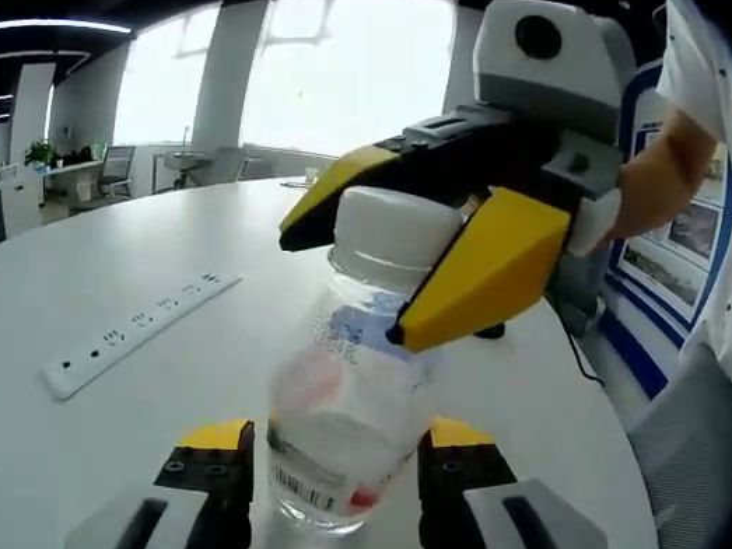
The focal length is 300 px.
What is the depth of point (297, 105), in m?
2.246
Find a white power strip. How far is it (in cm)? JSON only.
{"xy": [139, 327], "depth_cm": 25.8}
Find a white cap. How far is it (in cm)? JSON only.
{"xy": [400, 233], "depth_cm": 6.4}
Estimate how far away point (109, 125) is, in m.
2.827
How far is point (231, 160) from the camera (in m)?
1.411
